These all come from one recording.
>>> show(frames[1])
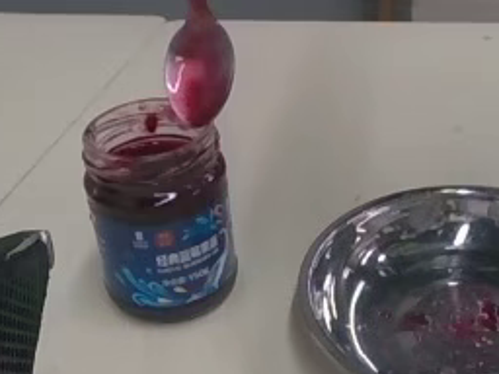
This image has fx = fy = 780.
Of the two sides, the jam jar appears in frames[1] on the left.
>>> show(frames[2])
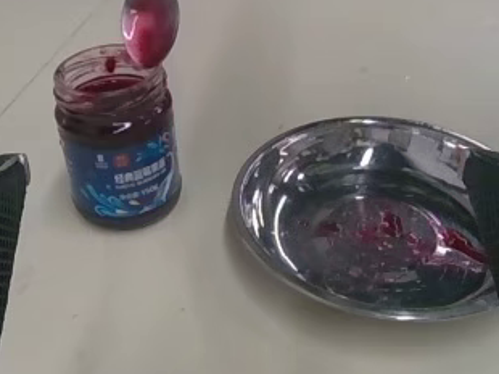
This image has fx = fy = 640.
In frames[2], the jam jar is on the left.
